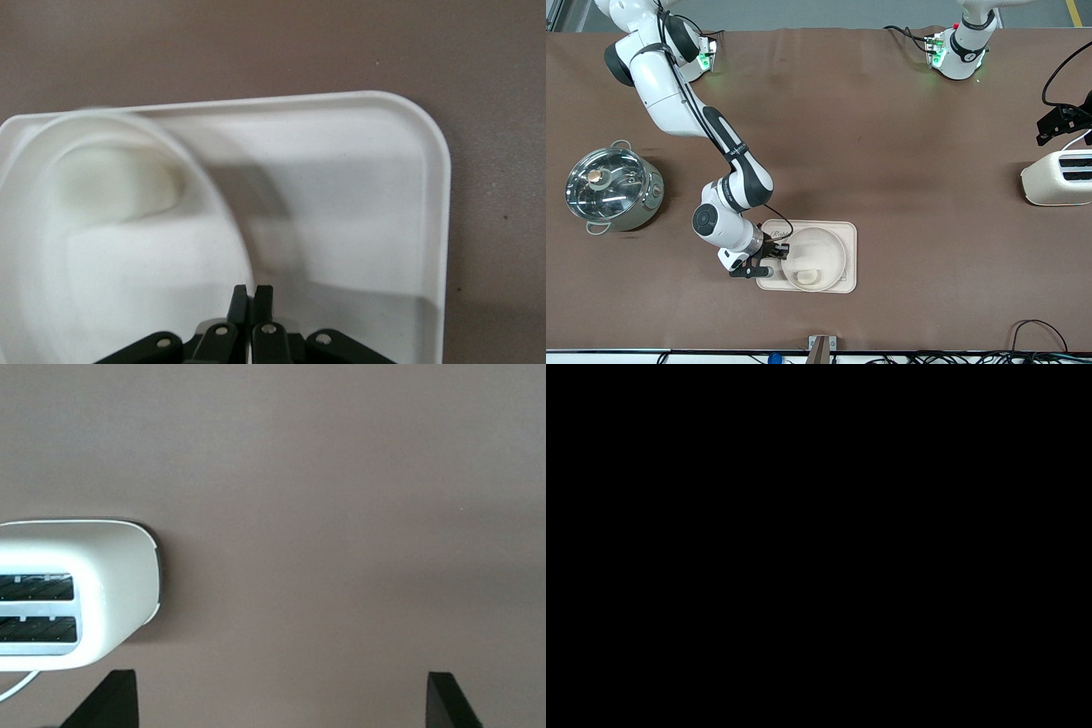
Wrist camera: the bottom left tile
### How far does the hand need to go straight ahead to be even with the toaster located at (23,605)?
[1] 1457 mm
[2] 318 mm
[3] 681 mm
2

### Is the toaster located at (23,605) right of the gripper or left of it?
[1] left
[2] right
1

